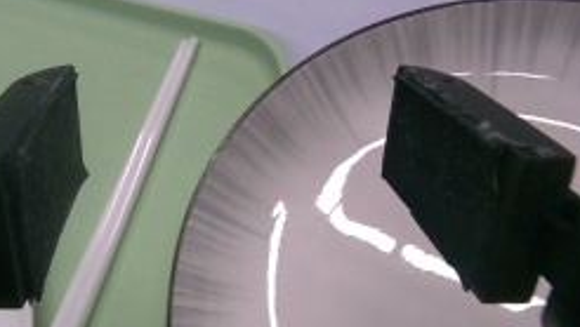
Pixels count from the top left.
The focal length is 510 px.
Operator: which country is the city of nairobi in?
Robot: kenya
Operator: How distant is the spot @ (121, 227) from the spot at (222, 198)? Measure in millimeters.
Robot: 48mm
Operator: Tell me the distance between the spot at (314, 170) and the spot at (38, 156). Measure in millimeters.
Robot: 117mm
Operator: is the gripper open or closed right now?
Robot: the gripper is open, with its two black jaws well apart.
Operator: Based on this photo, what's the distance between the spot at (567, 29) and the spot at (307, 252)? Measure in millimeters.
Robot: 103mm
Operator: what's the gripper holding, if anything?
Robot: it isn't holding anything.
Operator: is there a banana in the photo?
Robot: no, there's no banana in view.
